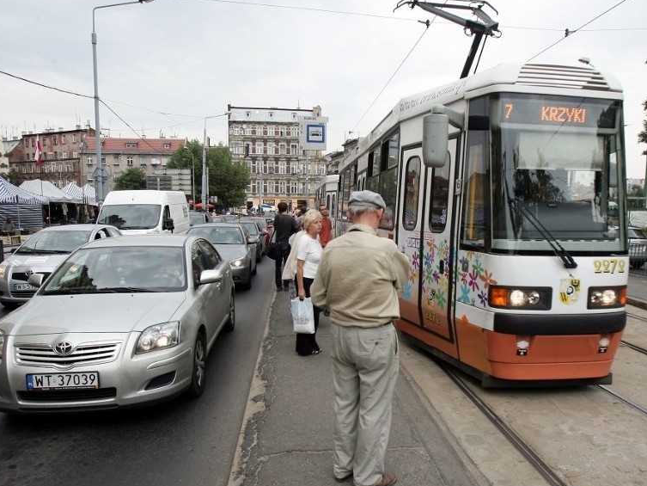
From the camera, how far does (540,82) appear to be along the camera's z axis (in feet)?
14.3

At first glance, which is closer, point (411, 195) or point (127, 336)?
point (127, 336)

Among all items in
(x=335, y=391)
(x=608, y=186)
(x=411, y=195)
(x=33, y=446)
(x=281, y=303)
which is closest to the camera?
(x=335, y=391)

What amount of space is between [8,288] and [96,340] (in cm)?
631

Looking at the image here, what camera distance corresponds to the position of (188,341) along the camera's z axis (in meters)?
4.33

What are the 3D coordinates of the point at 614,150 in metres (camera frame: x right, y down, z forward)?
(2.77, -0.87, 4.46)

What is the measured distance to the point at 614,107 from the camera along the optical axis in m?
4.46

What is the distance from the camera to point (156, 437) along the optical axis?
12.8ft

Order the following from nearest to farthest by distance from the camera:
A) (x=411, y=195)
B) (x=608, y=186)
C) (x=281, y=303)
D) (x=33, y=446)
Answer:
1. (x=33, y=446)
2. (x=608, y=186)
3. (x=411, y=195)
4. (x=281, y=303)

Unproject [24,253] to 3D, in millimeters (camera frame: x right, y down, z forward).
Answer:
(-5822, 200, 9254)

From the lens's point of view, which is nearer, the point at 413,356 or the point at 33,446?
the point at 33,446

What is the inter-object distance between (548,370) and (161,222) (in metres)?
12.9

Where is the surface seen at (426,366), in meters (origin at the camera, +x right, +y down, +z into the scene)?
(1.21, 1.46, 5.56)

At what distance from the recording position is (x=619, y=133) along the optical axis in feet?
14.7

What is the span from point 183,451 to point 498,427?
2.56m

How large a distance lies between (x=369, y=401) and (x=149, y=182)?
2677 centimetres

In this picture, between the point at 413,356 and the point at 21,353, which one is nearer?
the point at 21,353

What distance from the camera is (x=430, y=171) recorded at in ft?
17.9

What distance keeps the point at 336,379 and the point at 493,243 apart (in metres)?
2.09

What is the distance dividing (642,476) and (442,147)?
2819mm

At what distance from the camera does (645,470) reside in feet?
10.9

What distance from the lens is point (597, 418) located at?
412 cm

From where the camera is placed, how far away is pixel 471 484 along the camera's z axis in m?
3.12
